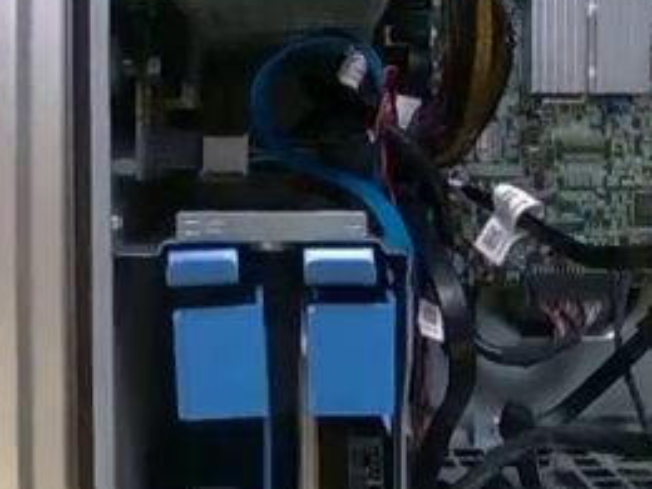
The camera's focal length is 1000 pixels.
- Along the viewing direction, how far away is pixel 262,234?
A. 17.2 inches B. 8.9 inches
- B
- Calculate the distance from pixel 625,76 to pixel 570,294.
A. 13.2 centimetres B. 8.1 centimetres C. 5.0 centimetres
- B
